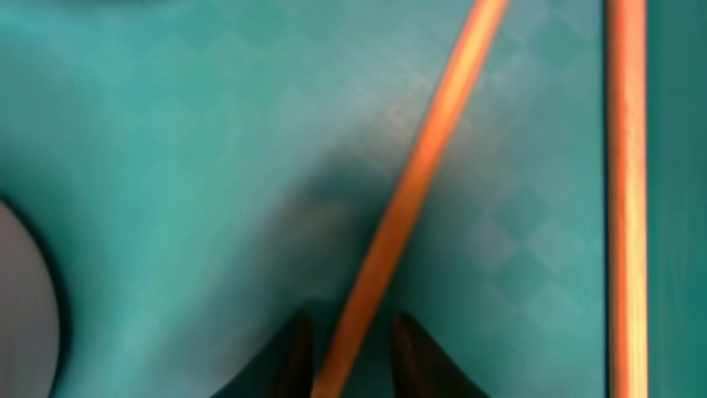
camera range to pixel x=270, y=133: 4.0 inches
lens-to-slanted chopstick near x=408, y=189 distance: 3.9 inches
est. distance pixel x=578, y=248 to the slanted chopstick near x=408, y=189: 1.9 inches
